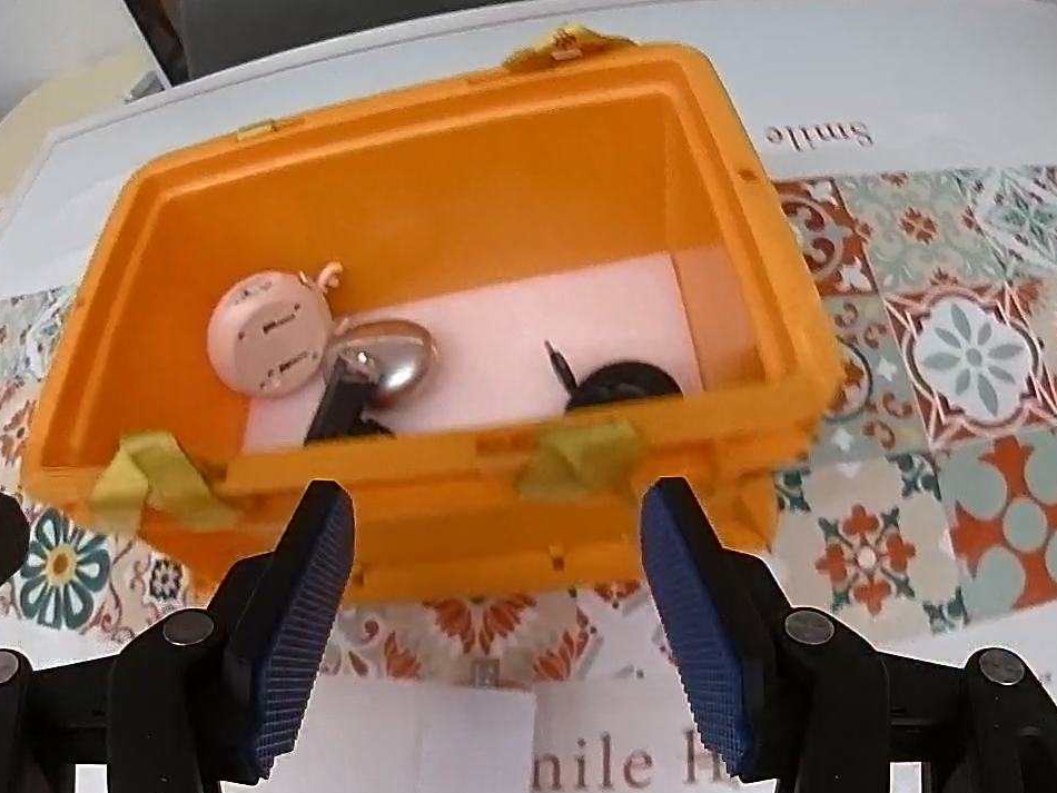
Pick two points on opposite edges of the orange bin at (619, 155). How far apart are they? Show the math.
Physical span ≈ 23.1 cm
Edge pixels: (372, 98), (462, 594)
Span in pixels = √((462 - 372)² + (594 - 98)²) = 504 px
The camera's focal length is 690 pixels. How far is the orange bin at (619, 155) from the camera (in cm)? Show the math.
Depth = focal length · physical span / span in pixels = 690 · 23.1 / 504 = 31.6 cm
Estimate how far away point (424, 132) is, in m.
0.306
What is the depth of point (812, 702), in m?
0.063
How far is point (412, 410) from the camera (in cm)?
35.8
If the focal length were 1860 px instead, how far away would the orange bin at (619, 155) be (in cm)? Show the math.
Depth = focal length · physical span / span in pixels = 1860 · 23.1 / 504 = 85.2 cm
